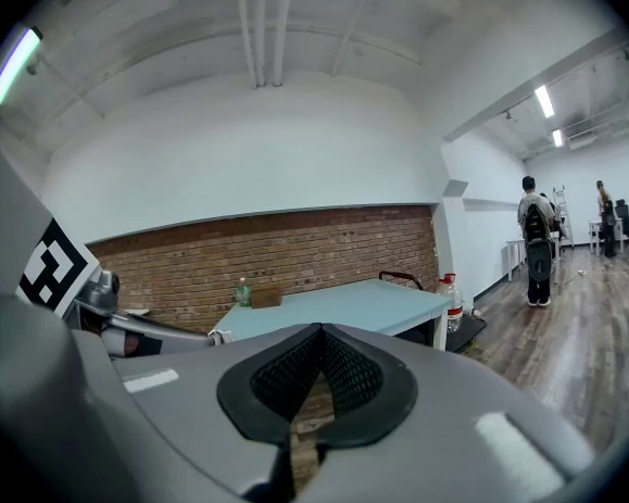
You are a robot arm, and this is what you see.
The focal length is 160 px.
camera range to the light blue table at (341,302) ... 95.0 centimeters
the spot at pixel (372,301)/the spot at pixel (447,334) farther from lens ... the spot at pixel (447,334)
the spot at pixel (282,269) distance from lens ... 127.4 centimeters
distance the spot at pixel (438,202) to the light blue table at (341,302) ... 150.9 centimeters
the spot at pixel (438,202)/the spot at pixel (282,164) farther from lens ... the spot at pixel (438,202)
